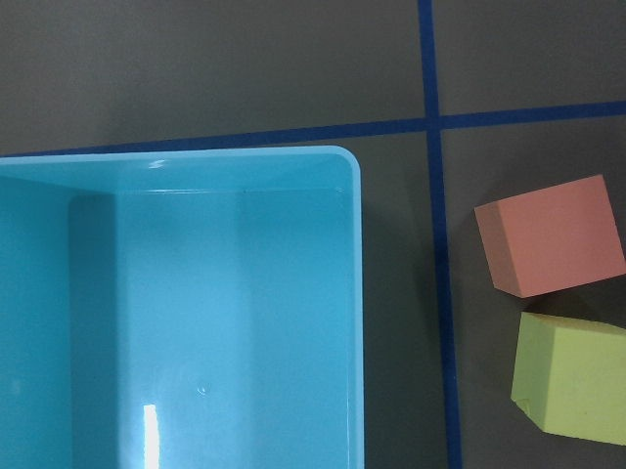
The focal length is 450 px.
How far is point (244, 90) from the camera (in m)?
0.351
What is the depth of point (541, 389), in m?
0.284
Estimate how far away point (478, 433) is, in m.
0.334
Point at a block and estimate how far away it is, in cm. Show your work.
Pixel: (551, 239)
Edge pixels: (538, 191), (563, 288)
Size in the image = √((563 − 538)² + (288 − 191)²) = 100 px
Real size ≈ 6.1 cm
Distance = focal length × real size ÷ size in the image = 450 × 6.1 ÷ 100 = 27.4 cm
